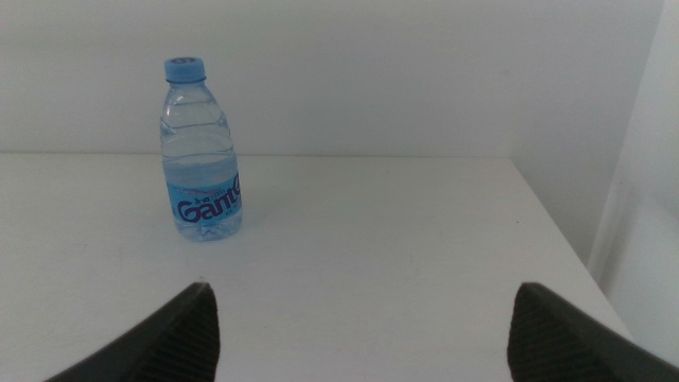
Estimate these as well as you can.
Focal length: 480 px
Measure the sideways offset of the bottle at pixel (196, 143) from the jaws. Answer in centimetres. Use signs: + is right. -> -13.1
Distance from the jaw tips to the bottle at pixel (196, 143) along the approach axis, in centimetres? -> 30.6
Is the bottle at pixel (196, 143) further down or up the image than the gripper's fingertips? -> up
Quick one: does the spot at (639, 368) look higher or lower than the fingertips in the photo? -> lower
